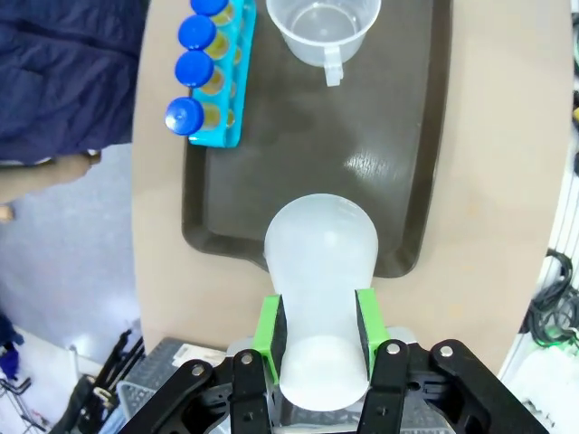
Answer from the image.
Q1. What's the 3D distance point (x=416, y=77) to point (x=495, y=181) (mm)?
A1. 166mm

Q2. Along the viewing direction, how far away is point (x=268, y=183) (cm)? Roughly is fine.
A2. 39cm

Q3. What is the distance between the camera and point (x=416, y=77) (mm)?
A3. 337mm

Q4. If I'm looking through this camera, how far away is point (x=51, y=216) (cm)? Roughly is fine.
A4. 149cm

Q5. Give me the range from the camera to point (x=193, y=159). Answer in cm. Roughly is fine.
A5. 37cm

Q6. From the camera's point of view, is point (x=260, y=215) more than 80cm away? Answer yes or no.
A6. no

